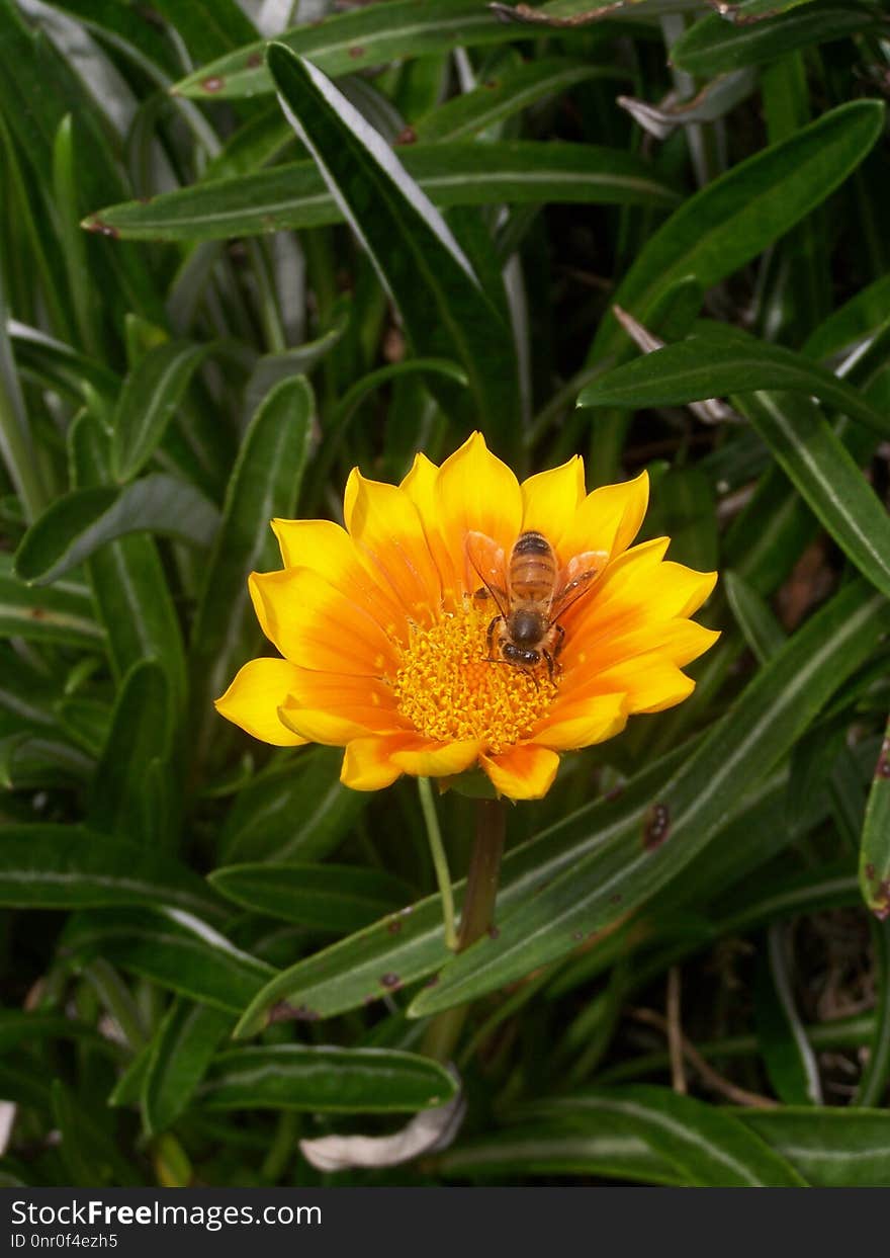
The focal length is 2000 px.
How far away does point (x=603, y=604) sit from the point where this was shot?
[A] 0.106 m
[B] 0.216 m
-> [B]
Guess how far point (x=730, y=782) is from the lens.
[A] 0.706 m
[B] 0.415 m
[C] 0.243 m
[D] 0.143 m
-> [C]
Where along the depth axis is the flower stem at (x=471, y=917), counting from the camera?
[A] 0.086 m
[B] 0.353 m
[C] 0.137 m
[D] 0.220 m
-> [D]
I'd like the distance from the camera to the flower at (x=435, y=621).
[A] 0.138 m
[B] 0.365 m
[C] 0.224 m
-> [C]
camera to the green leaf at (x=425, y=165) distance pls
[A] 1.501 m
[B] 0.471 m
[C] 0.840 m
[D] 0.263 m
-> [D]
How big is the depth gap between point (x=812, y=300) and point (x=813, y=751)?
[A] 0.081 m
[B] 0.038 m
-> [B]
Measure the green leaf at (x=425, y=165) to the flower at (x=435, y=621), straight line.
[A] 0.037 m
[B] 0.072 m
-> [B]
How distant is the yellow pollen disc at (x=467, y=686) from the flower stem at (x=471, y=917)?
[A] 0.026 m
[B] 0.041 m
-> [A]
